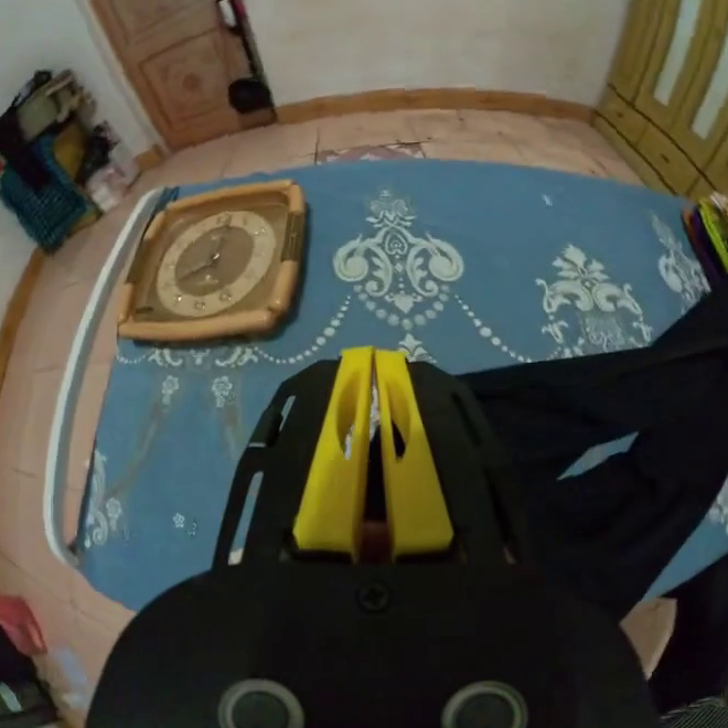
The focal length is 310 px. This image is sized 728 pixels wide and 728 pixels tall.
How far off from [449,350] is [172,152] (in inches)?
138.80

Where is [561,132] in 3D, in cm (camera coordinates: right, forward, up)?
(169.6, 190.5, 200.4)

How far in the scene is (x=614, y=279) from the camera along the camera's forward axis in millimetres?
622

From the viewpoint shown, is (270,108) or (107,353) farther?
(270,108)

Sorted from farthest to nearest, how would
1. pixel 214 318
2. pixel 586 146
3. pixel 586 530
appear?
pixel 586 146, pixel 214 318, pixel 586 530

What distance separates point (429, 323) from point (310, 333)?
0.24m

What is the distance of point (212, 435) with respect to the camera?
22.14 inches

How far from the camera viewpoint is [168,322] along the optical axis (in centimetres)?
57.5

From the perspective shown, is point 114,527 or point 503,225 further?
point 503,225

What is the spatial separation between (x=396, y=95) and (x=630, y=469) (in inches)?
115.13

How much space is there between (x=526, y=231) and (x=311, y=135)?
87.12 inches

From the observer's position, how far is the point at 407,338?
0.61 metres

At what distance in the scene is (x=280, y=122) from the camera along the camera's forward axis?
87.69 inches

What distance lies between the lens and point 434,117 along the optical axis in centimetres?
203.5

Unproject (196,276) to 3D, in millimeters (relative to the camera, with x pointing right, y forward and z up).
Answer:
(-400, 667, 209)

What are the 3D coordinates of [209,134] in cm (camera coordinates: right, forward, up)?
(-149.4, 227.4, 218.4)

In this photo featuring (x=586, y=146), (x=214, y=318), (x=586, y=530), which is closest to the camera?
(x=586, y=530)

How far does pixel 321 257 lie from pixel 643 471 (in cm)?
82.8

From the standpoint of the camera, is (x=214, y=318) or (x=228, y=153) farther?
(x=228, y=153)

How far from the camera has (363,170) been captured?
80.4cm

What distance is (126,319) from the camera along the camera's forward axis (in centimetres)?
59.3

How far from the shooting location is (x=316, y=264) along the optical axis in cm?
69.4

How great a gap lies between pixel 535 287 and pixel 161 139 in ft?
11.71
